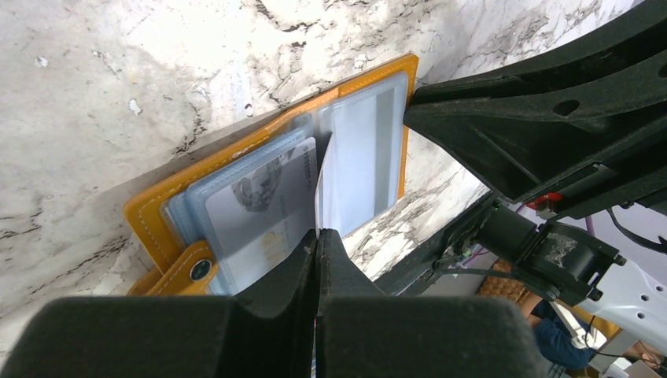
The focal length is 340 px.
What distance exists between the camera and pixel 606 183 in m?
0.157

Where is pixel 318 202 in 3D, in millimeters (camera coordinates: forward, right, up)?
(166, -9, -5)

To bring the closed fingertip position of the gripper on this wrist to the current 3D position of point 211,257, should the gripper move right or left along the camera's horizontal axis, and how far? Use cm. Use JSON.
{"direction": "left", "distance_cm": 4.2}

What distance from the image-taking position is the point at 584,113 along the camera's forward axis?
0.134 metres

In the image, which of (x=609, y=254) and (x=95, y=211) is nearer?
(x=95, y=211)

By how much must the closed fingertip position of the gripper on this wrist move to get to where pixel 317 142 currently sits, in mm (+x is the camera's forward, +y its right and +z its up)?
(9, -2, 42)

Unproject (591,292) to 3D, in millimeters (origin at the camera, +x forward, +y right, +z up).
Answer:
(358, 270, -105)

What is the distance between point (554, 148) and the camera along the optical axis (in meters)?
0.164

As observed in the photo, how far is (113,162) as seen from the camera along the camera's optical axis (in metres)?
0.108

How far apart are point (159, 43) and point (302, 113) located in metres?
0.062

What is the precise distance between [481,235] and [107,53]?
0.442m

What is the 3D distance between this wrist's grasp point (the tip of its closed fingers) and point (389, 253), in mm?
181

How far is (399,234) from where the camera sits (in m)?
0.308

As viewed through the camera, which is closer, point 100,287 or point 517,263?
point 100,287

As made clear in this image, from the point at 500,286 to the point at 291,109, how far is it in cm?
80.4

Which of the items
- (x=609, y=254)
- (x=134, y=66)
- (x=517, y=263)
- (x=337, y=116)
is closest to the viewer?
(x=134, y=66)

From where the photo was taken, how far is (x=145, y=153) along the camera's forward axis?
4.47 inches

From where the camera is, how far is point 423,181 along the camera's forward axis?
28.5cm

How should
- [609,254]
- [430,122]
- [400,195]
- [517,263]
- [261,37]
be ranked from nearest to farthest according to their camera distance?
1. [261,37]
2. [430,122]
3. [400,195]
4. [609,254]
5. [517,263]

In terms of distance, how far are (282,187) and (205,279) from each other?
0.158ft

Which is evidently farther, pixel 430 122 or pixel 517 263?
pixel 517 263

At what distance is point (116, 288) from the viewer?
5.22 inches

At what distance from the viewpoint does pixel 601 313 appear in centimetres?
35.7

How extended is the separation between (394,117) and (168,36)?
4.76 inches

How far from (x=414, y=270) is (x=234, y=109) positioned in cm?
32.3

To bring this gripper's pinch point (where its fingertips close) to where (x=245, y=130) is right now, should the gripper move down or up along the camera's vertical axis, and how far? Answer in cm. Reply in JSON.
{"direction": "up", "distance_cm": 4.4}

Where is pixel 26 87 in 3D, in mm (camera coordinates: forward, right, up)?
(85, -78, 27)
